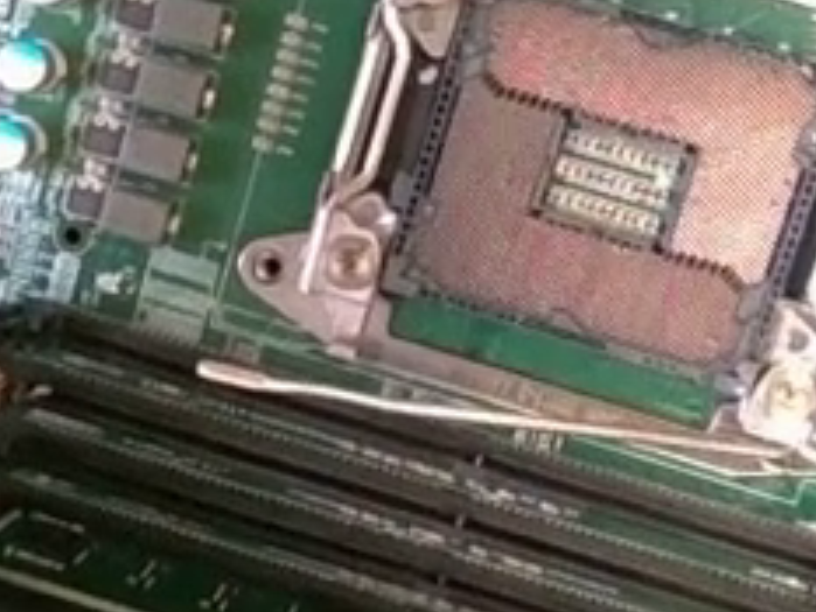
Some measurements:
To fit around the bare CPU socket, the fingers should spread 2.3 in.
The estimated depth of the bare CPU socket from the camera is 8.3 in.
